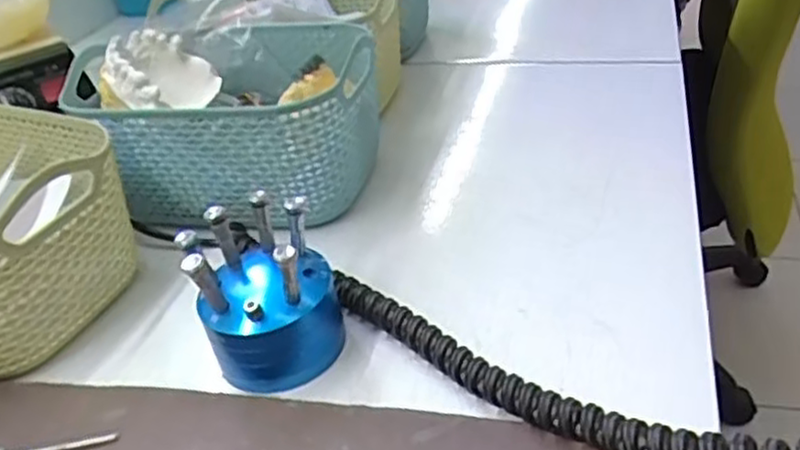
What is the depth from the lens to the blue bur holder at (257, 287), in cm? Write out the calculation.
Opposite edges: (220, 205), (288, 391)
Physical size parallel to the image plane ~ 8.7 cm
Size in pixels = sqrt((288 - 220)**2 + (391 - 205)**2) = 198 px
Focal length ~ 730 px
Depth = focal length * physical size / size in pixels = 730 * 8.7 / 198 = 32.1 cm
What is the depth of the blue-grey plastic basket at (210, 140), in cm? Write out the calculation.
Opposite edges: (59, 108), (376, 92)
Physical size parallel to the image plane ~ 19.3 cm
Size in pixels = sqrt((376 - 59)**2 + (108 - 92)**2) = 317 px
Depth = focal length * physical size / size in pixels = 730 * 19.3 / 317 = 44.4 cm
